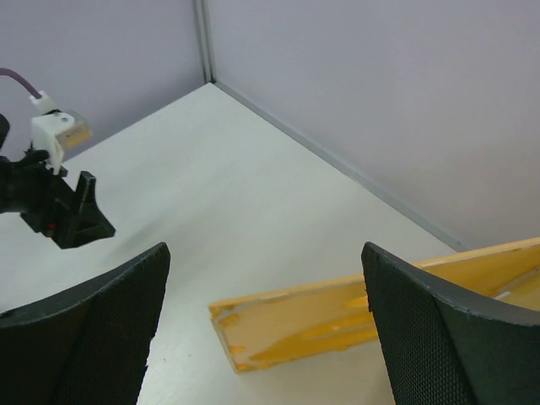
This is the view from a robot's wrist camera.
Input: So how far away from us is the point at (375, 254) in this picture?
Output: 12.9 centimetres
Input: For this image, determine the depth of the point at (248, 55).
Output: 80.9 centimetres
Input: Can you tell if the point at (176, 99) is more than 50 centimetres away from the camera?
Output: yes
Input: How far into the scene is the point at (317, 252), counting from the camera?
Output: 64.8 centimetres
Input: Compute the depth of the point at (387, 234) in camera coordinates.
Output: 67.5 centimetres
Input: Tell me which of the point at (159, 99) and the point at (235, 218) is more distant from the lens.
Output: the point at (159, 99)
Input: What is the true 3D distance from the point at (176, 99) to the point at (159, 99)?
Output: 5.6 centimetres
